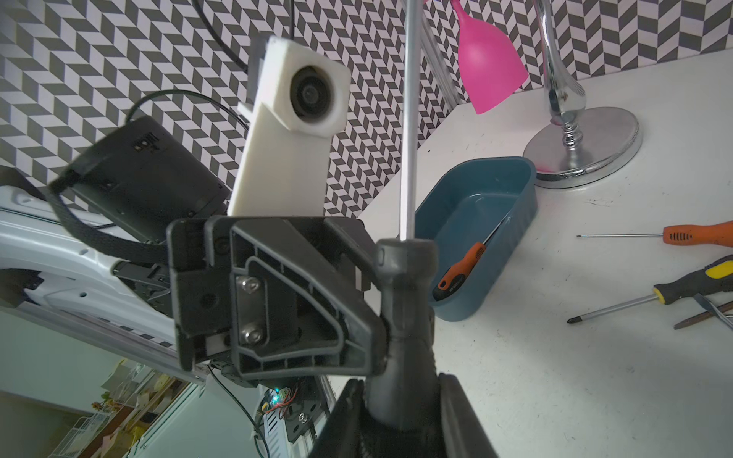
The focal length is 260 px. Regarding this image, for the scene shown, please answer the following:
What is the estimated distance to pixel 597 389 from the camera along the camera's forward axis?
21.4 centimetres

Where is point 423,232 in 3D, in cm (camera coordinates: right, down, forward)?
(6.6, -0.9, 42.3)

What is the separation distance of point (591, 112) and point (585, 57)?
16.9 centimetres

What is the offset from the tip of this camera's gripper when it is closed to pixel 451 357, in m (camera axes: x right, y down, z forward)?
(0.078, 0.079, 0.205)

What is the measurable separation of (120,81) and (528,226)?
687 mm

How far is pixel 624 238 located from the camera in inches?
10.75

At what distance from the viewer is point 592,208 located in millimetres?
315

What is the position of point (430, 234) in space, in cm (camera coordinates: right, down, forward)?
(7.8, -0.6, 43.0)

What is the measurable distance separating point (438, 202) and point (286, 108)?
33.7 centimetres

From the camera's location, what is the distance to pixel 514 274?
1.045ft

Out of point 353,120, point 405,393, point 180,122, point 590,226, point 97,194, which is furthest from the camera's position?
point 353,120

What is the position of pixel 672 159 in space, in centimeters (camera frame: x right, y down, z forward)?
(33.4, -8.6, 29.5)

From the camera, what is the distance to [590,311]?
0.823 ft

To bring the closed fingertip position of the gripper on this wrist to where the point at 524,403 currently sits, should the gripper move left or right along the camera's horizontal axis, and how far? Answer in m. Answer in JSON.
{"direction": "right", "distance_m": 0.128}

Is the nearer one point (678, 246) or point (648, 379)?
point (648, 379)

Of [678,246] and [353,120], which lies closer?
[678,246]

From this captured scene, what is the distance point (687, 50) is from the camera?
0.37 m

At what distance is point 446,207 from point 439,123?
0.43 m

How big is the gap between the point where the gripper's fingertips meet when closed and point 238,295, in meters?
0.07

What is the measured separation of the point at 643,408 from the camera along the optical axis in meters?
0.19

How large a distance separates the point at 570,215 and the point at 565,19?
0.37 m

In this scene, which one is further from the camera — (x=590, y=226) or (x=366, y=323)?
(x=590, y=226)

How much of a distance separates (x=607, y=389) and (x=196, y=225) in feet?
1.02

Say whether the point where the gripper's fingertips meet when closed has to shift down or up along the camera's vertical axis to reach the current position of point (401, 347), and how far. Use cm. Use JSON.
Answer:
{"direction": "up", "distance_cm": 2.2}

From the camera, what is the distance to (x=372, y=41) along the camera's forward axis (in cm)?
60.8

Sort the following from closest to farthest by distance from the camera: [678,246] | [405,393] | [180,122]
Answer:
[405,393], [678,246], [180,122]

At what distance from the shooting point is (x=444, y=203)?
0.43 metres
